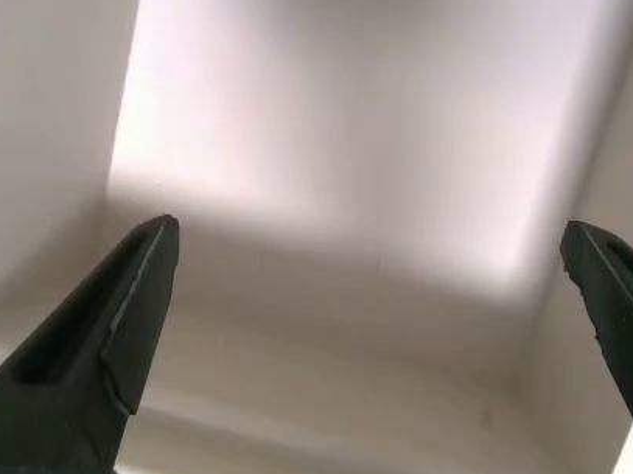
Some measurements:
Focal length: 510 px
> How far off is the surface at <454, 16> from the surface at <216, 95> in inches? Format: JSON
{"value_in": 6.6}
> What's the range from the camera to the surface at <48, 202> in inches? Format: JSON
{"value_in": 12.6}
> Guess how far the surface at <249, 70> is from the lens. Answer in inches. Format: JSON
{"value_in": 13.8}
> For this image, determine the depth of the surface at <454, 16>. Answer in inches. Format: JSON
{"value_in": 13.0}
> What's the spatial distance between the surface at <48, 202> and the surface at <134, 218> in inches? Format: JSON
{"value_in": 2.5}
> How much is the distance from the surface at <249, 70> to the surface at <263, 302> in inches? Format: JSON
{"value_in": 6.5}
